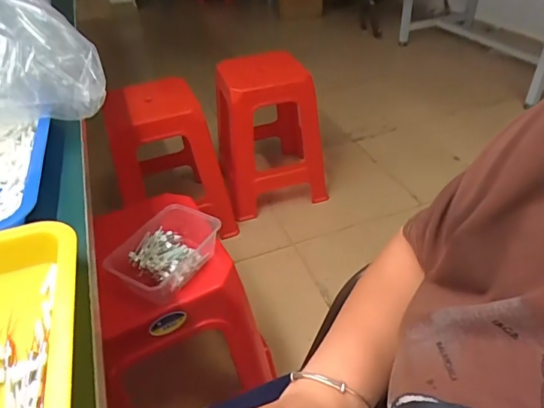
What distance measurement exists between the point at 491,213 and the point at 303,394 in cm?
18.2

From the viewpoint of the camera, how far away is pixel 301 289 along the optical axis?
122.0 centimetres

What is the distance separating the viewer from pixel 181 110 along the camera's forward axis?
122.5 cm

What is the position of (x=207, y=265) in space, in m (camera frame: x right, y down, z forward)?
(-0.107, 0.101, 0.698)

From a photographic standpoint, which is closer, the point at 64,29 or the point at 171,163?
the point at 64,29

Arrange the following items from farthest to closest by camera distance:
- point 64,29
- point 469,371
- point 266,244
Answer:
point 266,244, point 64,29, point 469,371

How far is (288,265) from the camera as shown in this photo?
1.278 m

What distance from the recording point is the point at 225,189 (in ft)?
4.517

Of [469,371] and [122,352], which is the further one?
[122,352]

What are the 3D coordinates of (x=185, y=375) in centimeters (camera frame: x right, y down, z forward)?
(-19.7, 39.4, 97.1)

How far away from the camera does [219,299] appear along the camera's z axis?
67.6cm

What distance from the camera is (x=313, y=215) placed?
1.441 meters

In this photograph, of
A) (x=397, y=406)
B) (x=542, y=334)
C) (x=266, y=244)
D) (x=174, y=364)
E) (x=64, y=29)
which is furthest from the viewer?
(x=266, y=244)

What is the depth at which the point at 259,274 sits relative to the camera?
1.250 meters

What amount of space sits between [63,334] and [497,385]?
0.867 feet

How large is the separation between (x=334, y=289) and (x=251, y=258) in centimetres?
26.9

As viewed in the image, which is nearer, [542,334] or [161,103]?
[542,334]

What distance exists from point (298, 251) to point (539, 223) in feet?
3.642

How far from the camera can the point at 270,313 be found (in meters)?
1.162

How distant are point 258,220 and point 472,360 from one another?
1204mm

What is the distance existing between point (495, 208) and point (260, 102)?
1.131 m

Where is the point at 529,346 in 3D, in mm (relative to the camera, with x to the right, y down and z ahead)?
(130, 72, 214)

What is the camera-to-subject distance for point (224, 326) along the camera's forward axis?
720 mm
